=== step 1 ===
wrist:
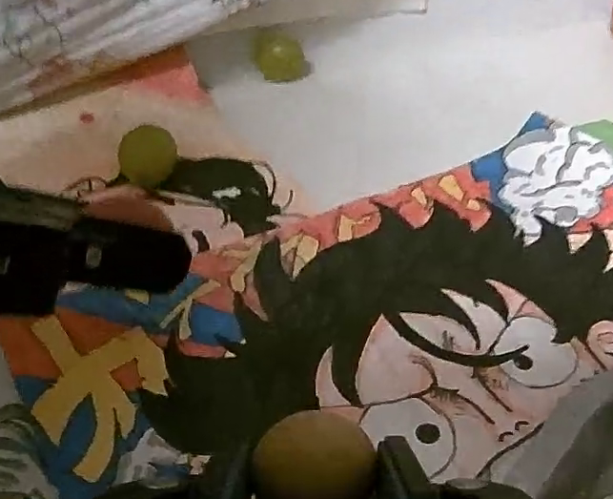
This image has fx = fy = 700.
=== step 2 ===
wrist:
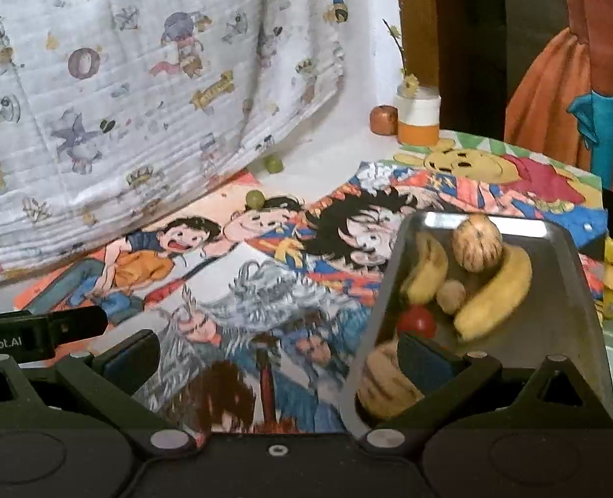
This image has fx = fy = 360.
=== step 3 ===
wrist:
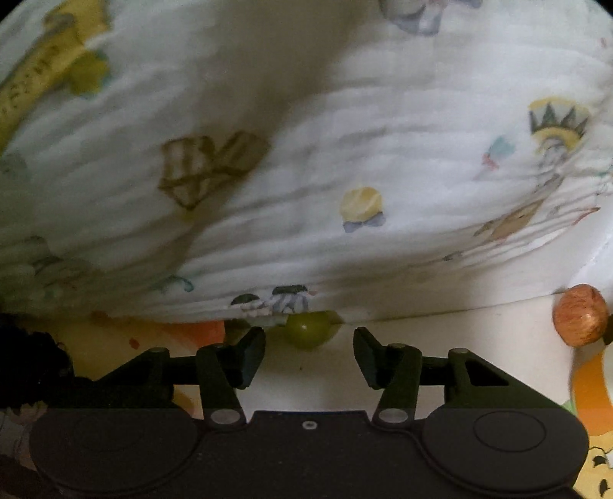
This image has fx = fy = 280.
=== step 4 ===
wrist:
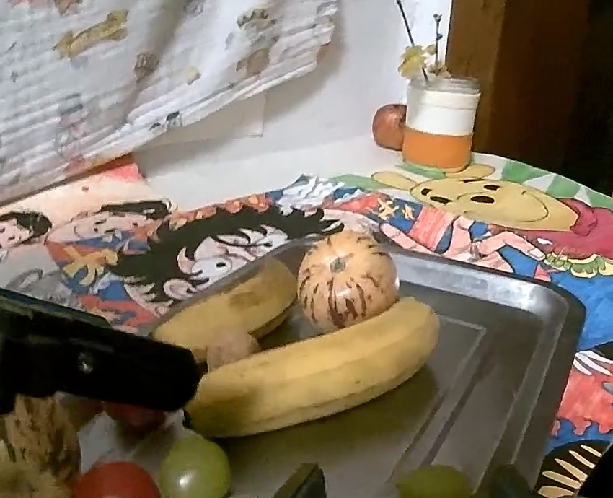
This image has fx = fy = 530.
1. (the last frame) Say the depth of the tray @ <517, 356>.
0.26 metres.
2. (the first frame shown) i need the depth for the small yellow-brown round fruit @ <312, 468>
0.13 metres.
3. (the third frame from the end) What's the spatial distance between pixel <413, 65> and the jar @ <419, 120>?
0.14 metres.
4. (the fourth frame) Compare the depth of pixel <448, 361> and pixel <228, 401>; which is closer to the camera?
Pixel <228, 401>.
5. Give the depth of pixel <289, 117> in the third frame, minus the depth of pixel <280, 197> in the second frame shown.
-0.44 metres.
